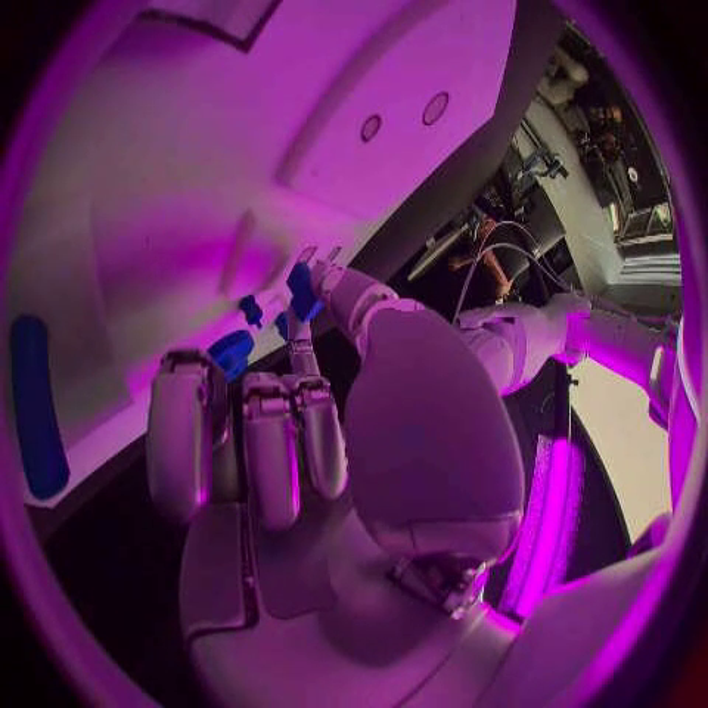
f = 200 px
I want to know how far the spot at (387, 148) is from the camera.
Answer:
The estimated depth of the spot at (387, 148) from the camera is 9.2 cm.
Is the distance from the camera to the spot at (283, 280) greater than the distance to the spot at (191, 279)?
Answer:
yes
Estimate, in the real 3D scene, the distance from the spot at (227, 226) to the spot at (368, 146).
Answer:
The estimated distance from the spot at (368, 146) to the spot at (227, 226) is 7.8 cm.
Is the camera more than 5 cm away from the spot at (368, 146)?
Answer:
yes
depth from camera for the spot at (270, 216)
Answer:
The z-distance from the camera to the spot at (270, 216) is 8.6 cm.
